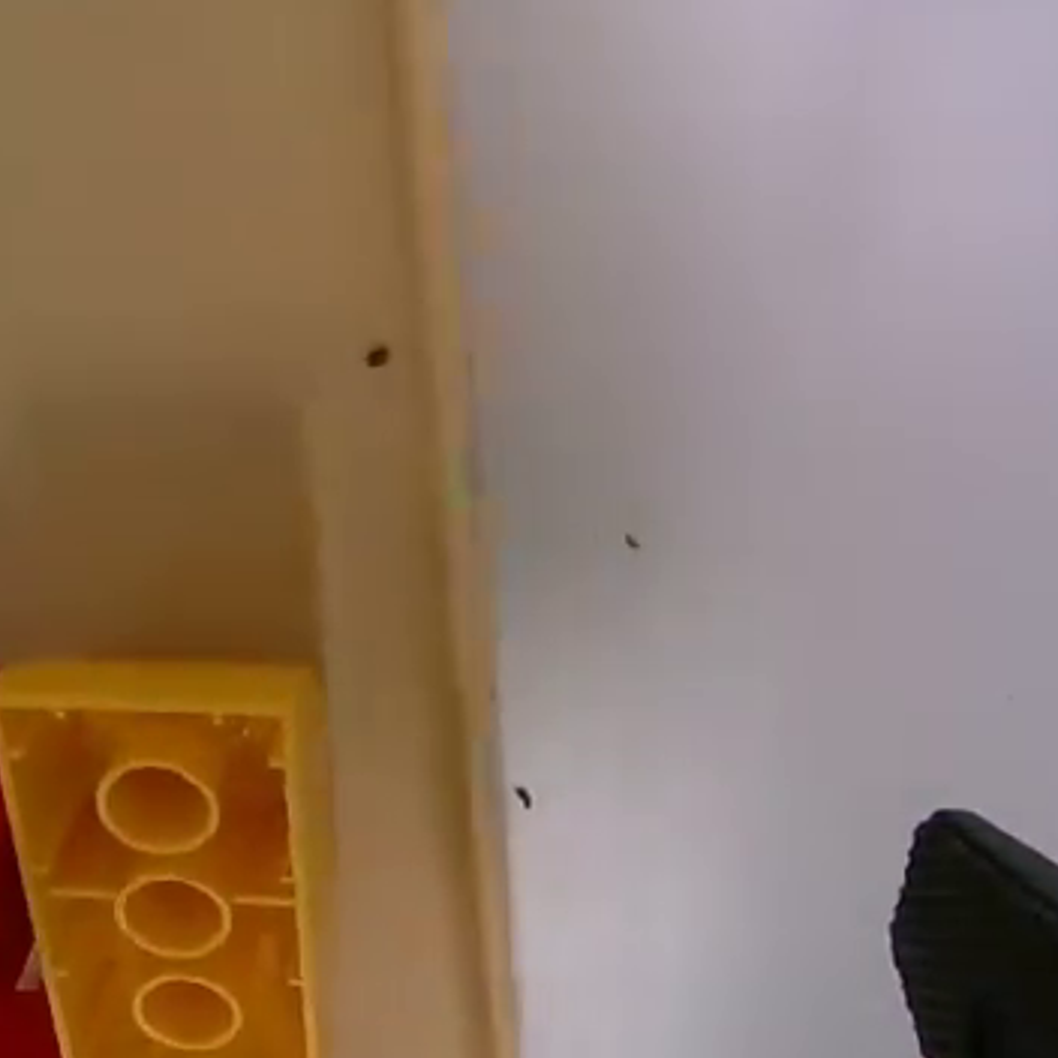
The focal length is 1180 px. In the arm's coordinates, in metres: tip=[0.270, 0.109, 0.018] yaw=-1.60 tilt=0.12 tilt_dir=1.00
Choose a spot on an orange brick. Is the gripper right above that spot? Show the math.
Orange brick: at (154, 903)
Where the gripper would land: (447, 594)
Error right in the picture ≈ -0.033 m
Error up in the picture ≈ -0.032 m
Picture right, in the arm's axes = (cos(yaw), sin(yaw)) = (cos(-1.60), sin(-1.60)) = (-0.029, -1.000)
Picture up, in the arm's axes = (-sin(yaw), cos(yaw)) = (1.000, -0.029)
Move = error right · picture right + error up · picture up = -0.033 · (-0.029, -1.000) + (-0.032) · (1.000, -0.029) = (-0.031, 0.034) m
New position = tip + move = (0.270, 0.109) + (-0.031, 0.034) = (0.239, 0.143) m
Distance to move = √((-0.031)² + 0.034²) = 0.046 m
Lined up (within 0.02 m)? 0.046 ≥ 0.02, so no
